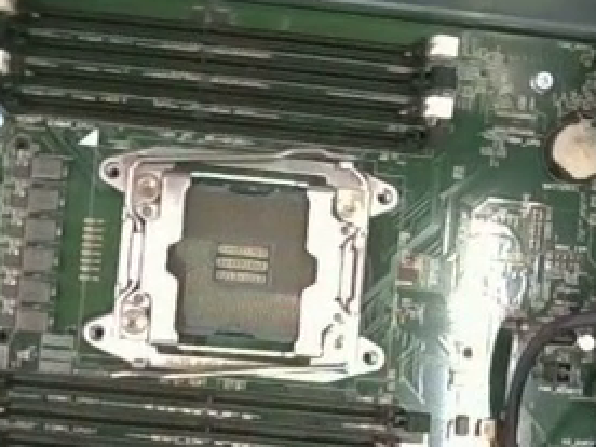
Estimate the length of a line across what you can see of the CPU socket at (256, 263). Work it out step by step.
Real span ~ 8.5 cm
Edges: (118, 257), (364, 268)
Span in the image = sqrt((364 - 118)**2 + (268 - 257)**2) = 246 px
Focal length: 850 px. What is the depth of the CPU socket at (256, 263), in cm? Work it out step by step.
Distance from the camera = focal length * real span / span in the image = 850 * 8.5 / 246 = 29.4 cm
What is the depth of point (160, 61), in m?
0.29
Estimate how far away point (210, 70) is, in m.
0.29
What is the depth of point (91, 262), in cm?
29.4
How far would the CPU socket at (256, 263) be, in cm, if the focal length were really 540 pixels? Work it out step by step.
Distance from the camera = focal length * real span / span in the image = 540 * 8.5 / 246 = 18.7 cm
